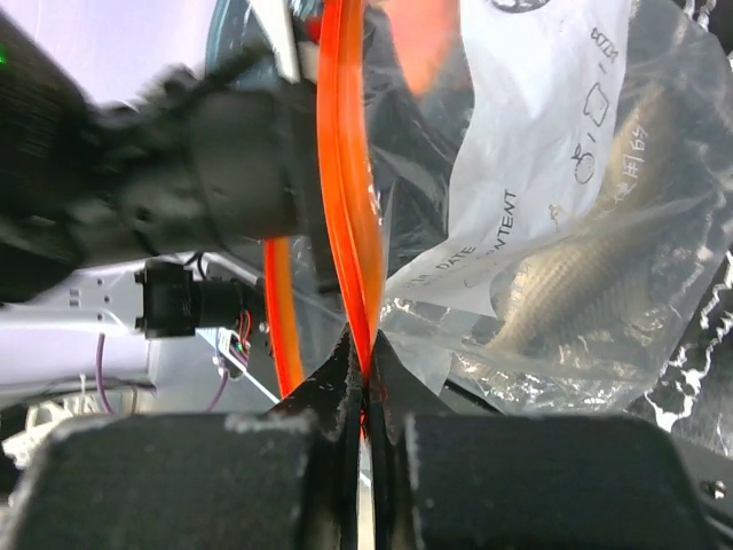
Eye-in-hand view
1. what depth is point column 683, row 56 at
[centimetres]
25.6 cm
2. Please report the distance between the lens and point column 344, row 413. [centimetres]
7.9 cm
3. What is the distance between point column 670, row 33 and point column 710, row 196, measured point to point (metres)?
0.100 m
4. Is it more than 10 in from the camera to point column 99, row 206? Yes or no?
No
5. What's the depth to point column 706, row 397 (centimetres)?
24.4 cm
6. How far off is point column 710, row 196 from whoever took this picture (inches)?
9.6 in
